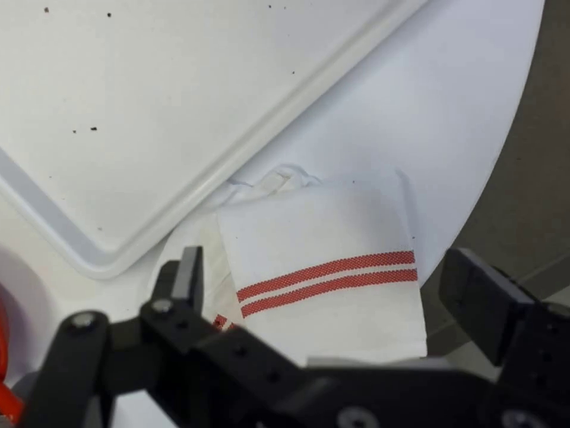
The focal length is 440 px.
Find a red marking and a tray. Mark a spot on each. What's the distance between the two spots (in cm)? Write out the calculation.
Red marking: pixel (352, 281), depth ≈ 36.1 cm
Tray: pixel (107, 103), depth ≈ 35.4 cm
Gap in the image plane ≈ 24.8 cm
Depth gap = 36.1 - 35.4 = 0.7 cm
Total distance = √(gap in the image plane² + depth gap²) = √(24.8² + 0.7²) = 24.8 cm
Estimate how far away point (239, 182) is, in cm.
36.5
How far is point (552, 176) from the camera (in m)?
1.124
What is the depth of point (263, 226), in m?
0.352
